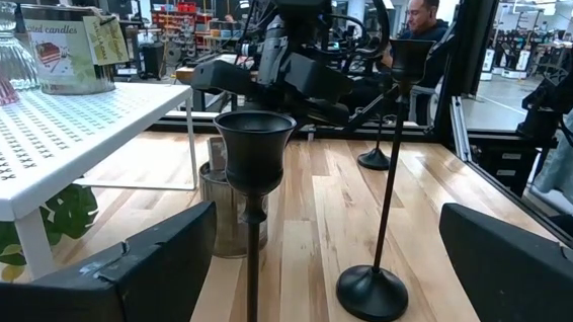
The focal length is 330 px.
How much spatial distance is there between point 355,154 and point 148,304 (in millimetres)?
616

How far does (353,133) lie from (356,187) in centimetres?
24.6

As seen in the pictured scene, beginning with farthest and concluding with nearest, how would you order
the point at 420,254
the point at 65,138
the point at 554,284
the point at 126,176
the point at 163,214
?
the point at 126,176 > the point at 163,214 > the point at 420,254 > the point at 65,138 > the point at 554,284

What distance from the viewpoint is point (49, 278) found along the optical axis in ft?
0.195

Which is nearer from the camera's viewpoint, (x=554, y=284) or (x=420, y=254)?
(x=554, y=284)

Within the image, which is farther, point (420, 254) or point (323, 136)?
point (323, 136)

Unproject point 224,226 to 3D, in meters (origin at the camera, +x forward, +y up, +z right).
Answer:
(0.347, -0.069, -0.065)

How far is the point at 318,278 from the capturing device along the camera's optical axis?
333 millimetres

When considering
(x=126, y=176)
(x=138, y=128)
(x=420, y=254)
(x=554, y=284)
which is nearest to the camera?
(x=554, y=284)

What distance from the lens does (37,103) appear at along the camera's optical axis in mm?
346

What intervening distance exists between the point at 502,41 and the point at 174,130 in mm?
3435

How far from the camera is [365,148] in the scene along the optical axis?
0.691 m

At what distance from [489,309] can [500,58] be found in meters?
3.751

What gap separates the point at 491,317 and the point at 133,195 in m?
0.492

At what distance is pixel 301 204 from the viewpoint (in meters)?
0.474

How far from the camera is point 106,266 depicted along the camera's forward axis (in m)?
0.064

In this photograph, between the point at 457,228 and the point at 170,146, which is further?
the point at 170,146

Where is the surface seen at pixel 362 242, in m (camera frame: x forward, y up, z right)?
(0.391, -0.099, 0.093)

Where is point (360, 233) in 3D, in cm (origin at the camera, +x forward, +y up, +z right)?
(40.8, -9.1, 9.4)

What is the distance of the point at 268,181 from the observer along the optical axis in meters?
0.133

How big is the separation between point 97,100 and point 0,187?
0.707 feet

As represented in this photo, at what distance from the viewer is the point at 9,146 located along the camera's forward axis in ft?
0.750

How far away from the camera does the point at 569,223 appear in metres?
0.424
